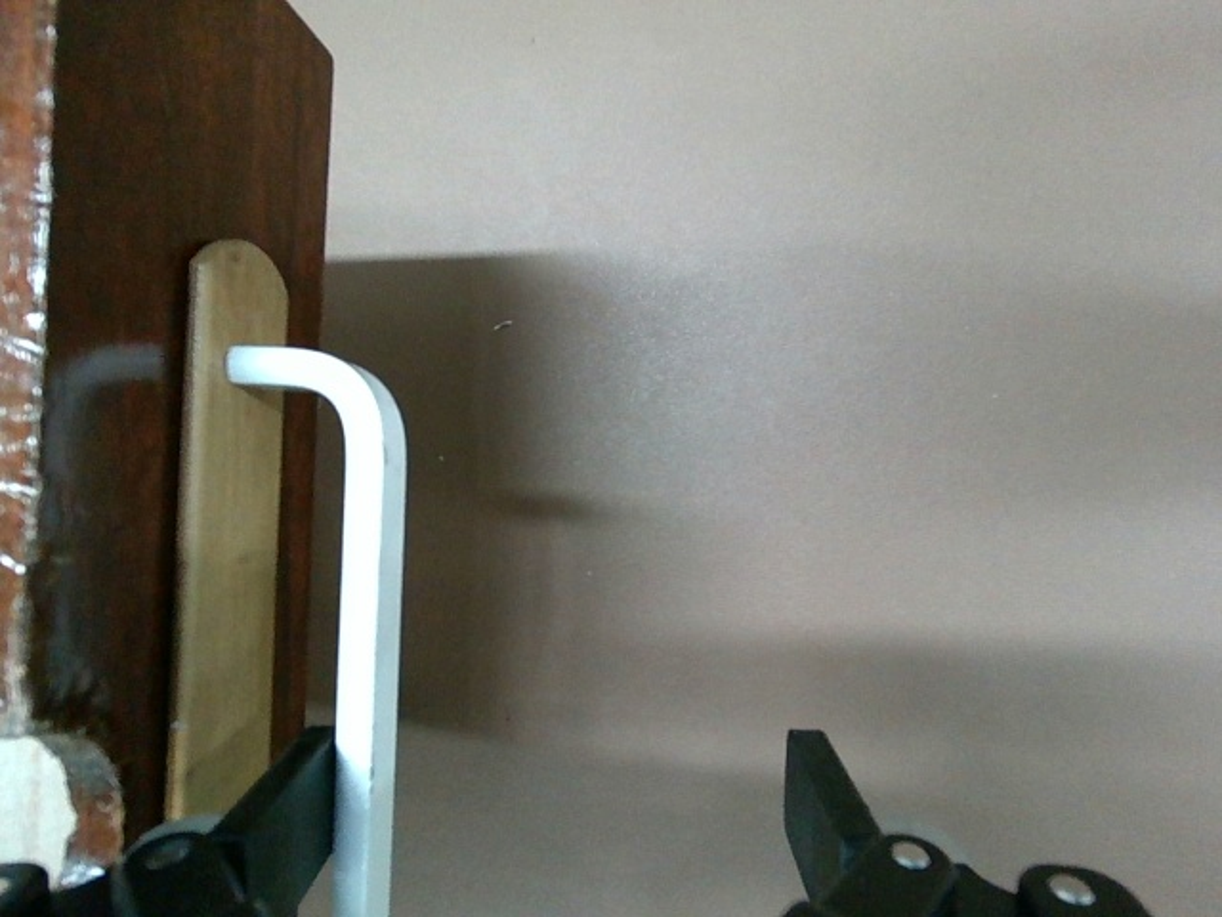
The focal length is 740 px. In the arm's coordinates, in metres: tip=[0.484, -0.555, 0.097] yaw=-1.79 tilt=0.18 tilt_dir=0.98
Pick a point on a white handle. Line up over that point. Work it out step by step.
White handle: pixel (375, 440)
Where the gripper would land: (639, 631)
Error right in the image ≈ -0.028 m
Error up in the image ≈ 0.069 m
Image right, in the arm's axes = (cos(yaw), sin(yaw)) = (cos(-1.79), sin(-1.79)) = (-0.217, -0.976)
Image up, in the arm's axes = (-sin(yaw), cos(yaw)) = (0.976, -0.217)
Move = error right × image right + error up × image up = -0.028 × (-0.217, -0.976) + 0.069 × (0.976, -0.217) = (0.073, 0.012) m
New position = tip + move = (0.484, -0.555) + (0.073, 0.012) = (0.557, -0.543) m
Distance to move = √(0.073² + 0.012²) = 0.074 m
Lined up before the move (within 0.02 m)? 0.074 ≥ 0.02, so no
